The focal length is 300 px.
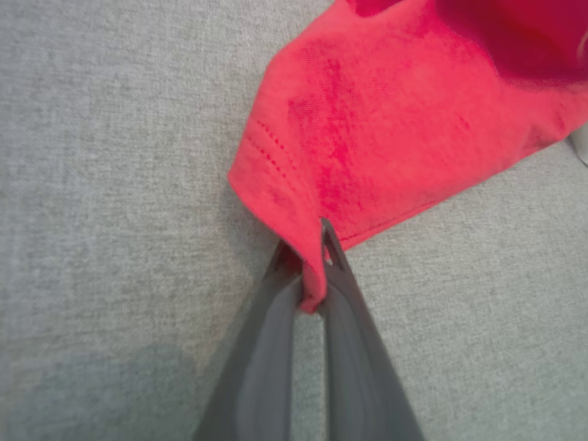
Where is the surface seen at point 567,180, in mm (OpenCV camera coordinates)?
(165, -24, 171)

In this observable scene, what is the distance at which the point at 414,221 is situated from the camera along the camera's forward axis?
117mm

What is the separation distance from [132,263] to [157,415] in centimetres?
3.8

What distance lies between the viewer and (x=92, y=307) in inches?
2.92

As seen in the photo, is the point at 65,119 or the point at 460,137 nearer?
the point at 65,119

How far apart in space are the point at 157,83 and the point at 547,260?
0.613 feet

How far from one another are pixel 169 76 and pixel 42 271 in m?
0.070

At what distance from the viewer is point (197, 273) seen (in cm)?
8.5

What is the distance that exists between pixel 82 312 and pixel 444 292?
0.381 ft

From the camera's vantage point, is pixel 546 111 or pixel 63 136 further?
pixel 546 111

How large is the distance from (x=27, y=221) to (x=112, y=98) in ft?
0.141

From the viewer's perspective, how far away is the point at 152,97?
96 mm

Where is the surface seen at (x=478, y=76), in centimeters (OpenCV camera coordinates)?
(9.7, -7.6, 15.1)

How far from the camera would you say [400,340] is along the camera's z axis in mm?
101

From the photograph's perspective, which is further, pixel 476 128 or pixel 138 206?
pixel 476 128

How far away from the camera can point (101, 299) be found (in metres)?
0.075

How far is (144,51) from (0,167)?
56 millimetres

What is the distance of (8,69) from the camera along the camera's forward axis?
0.270 feet

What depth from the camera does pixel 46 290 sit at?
72 mm

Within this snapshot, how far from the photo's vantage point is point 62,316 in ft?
0.234

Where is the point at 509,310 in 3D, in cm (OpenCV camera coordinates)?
(9.1, 3.8, 12.3)
